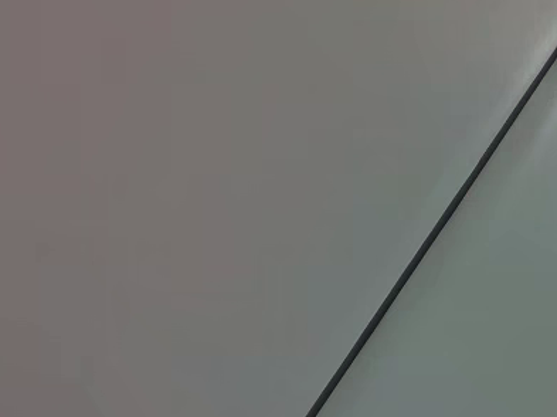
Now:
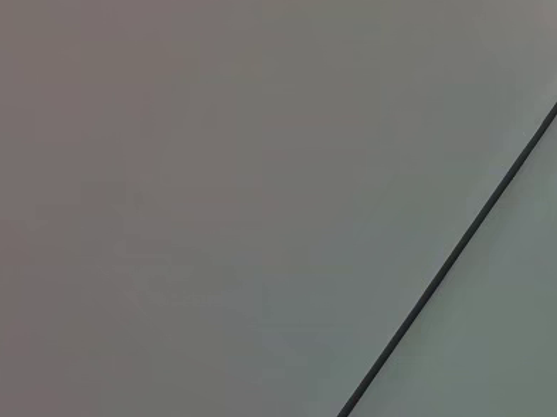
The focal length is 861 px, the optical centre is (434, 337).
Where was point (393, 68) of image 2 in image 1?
[326, 107]
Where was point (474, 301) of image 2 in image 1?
[413, 342]
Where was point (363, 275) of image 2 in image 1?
[298, 318]
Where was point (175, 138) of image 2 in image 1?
[96, 179]
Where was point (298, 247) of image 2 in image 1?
[228, 291]
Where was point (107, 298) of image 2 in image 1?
[21, 349]
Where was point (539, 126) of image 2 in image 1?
[476, 164]
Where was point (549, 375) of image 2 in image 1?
[490, 416]
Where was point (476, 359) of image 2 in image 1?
[416, 402]
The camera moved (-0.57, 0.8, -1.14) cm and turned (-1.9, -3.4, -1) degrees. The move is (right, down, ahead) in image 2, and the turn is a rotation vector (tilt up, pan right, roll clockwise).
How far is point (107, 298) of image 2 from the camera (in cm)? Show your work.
Match in image 1: (21, 349)
Lens distortion: too large to triangulate
Depth ≈ 40.3 cm
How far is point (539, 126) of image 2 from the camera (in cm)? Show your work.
Match in image 1: (476, 164)
Lens distortion: small
Without the rotation = (476, 164) rotated by (1.9, 3.4, 1) degrees = (531, 134)
Parallax in x = 531 − 539 = -8 px, too small to triangulate
Depth ≈ 56.7 cm
